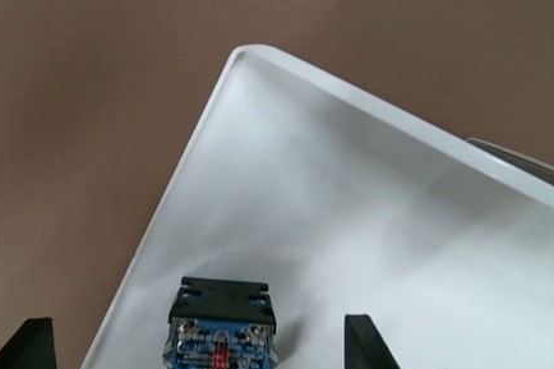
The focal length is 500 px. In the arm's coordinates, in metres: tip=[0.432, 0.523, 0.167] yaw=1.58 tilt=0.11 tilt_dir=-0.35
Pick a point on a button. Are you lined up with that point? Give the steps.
Button: pixel (218, 354)
Spot straight below the gripper: (199, 324)
Gap right in the image ~ 0.007 m
Gap up in the image ~ -0.005 m
Image right, in the arm's axes = (cos(yaw), sin(yaw)) = (cos(1.58), sin(1.58)) = (-0.009, 1.000)
Image up, in the arm's axes = (-sin(yaw), cos(yaw)) = (-1.000, -0.009)
Move = gap right * image right + gap up * image up = 0.007 * (-0.009, 1.000) + (-0.005) * (-1.000, -0.009) = (0.005, 0.007) m
Goal = tip + move = (0.432, 0.523) + (0.005, 0.007) = (0.437, 0.530) m
Distance to move = sqrt(0.005**2 + 0.007**2) = 0.009 m
Lined up (within 0.02 m)? 0.009 < 0.02, so yes
